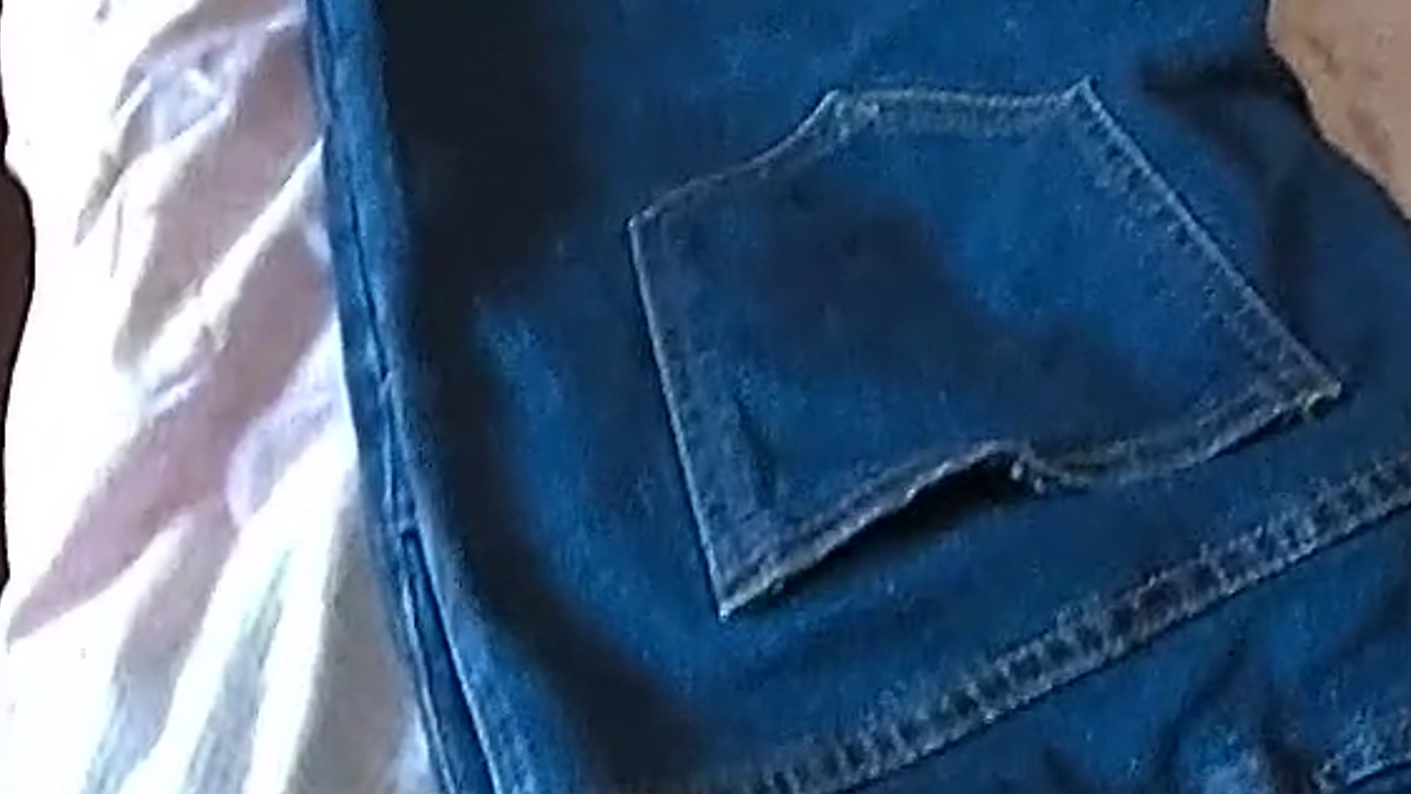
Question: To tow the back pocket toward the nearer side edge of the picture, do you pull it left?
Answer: no

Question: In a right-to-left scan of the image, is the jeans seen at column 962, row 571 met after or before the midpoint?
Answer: before

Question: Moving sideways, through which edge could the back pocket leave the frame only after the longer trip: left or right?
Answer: left

